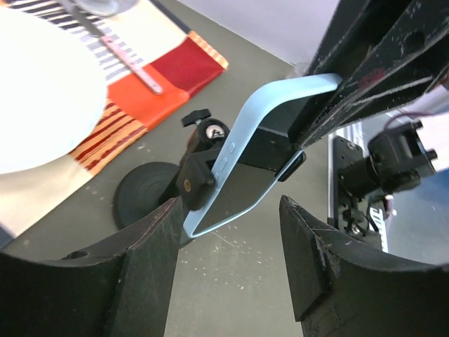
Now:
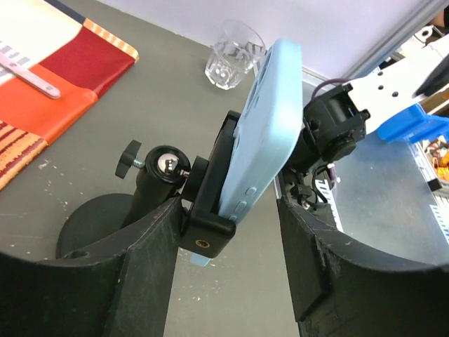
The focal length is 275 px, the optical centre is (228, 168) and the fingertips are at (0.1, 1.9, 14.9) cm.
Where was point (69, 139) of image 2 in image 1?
[163, 129]
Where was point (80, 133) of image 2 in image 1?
[171, 126]
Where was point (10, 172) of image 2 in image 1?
[119, 148]
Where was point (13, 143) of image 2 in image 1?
[123, 126]
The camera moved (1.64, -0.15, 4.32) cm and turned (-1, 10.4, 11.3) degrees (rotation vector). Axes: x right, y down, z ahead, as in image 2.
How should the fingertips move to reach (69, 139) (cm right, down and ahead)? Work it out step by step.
In image 1: (163, 129)
Lens distortion: small
With the camera's turn undone = (163, 129) rotated by (1, -10.4, -11.3) degrees = (100, 141)
Shift in x = 100 - 69 = 31 px
Pixels from centre = 100 - 228 = -128 px
Depth = (focal length × move right - pixels from centre × move ahead) / shift = (275 × 1.64 - (-128) × 4.32) / 31 = (451 - (-552.96)) / 31 = 1003.96 / 31 = 32.4 cm
Right of the camera ≈ -18.9 cm
Down from the camera ≈ -3.5 cm
From the fingertips = (right, down, depth) - fingertips = (-18.9, -3.5, 32.4) - (0.1, 1.9, 14.9) = (-19.0, -5.4, 17.5) cm
Between the fingers? no
